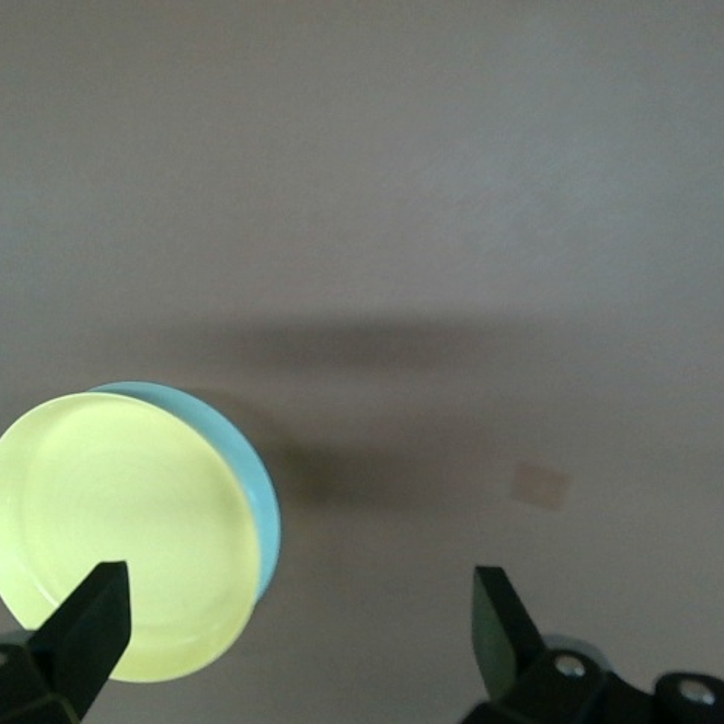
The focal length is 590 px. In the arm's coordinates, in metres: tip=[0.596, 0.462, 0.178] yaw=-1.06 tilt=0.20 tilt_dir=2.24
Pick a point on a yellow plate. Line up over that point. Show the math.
Yellow plate: pixel (97, 475)
Spot straight below the gripper: (385, 420)
Error right in the picture ≈ -0.176 m
Error up in the picture ≈ -0.036 m
Picture right, in the arm's axes = (cos(yaw), sin(yaw)) = (cos(-1.06), sin(-1.06)) = (0.489, -0.872)
Picture up, in the arm's axes = (-sin(yaw), cos(yaw)) = (0.872, 0.489)
Move = error right * picture right + error up * picture up = -0.176 * (0.489, -0.872) + (-0.036) * (0.872, 0.489) = (-0.117, 0.136) m
Target = tip + move = (0.596, 0.462) + (-0.117, 0.136) = (0.479, 0.598) m
Distance to move = sqrt((-0.117)^2 + 0.136^2) = 0.179 m
Lined up already (within 0.02 m)? 0.179 >= 0.02, so no
